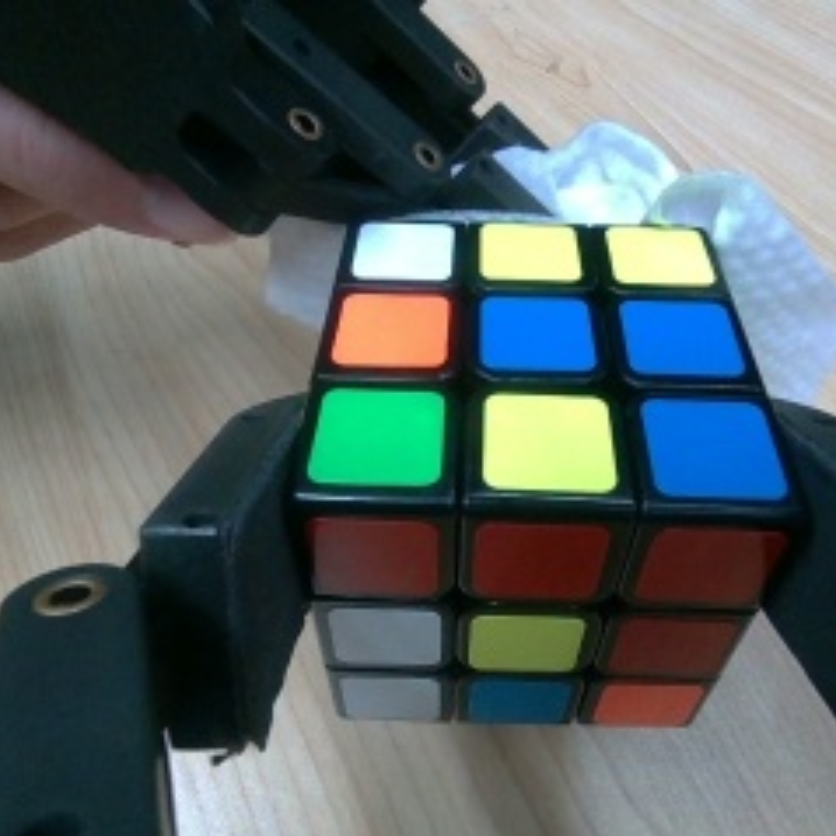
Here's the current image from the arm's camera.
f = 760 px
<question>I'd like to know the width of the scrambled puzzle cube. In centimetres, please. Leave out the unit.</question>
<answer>5.1</answer>
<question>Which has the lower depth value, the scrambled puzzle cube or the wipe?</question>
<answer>scrambled puzzle cube</answer>
